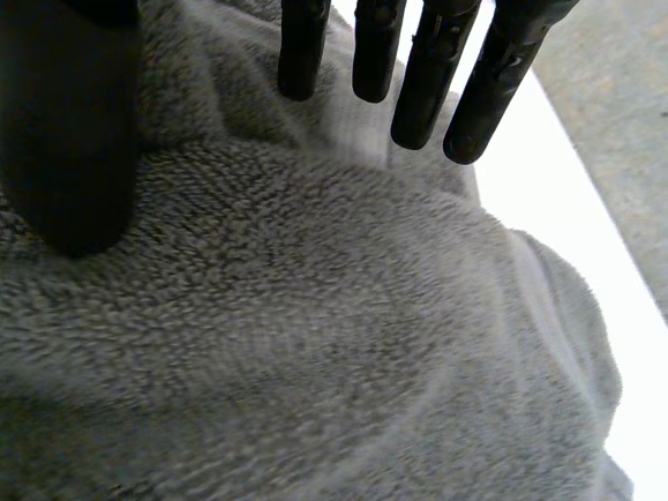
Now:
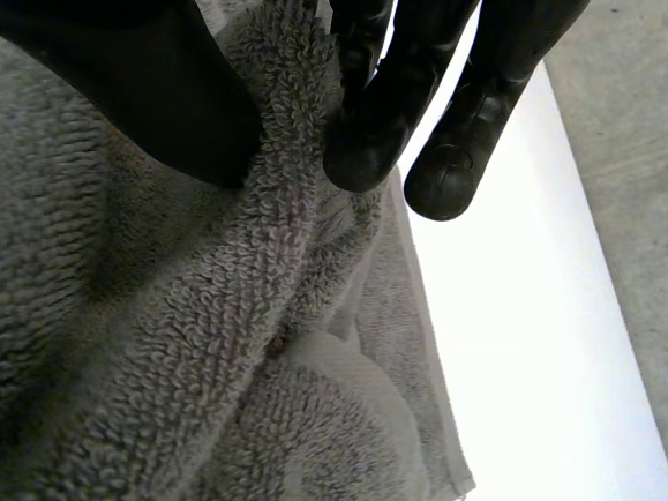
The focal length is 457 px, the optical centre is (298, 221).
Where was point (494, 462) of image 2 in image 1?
out of view
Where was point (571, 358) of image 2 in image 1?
out of view
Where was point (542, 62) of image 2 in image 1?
[586, 173]
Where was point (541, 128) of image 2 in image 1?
[607, 260]
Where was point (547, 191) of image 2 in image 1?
[636, 350]
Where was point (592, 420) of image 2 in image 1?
out of view
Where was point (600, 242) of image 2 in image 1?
out of view
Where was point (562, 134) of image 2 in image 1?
[628, 259]
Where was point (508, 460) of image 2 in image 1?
out of view
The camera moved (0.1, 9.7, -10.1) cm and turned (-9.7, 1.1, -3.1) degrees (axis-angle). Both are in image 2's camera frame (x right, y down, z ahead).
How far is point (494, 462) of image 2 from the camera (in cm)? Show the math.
Same point in image 1: out of view, so can't triangulate
Depth by eye ~ 29.7 cm
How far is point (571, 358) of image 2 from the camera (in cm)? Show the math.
Same point in image 1: out of view, so can't triangulate
Depth by eye ~ 42.4 cm
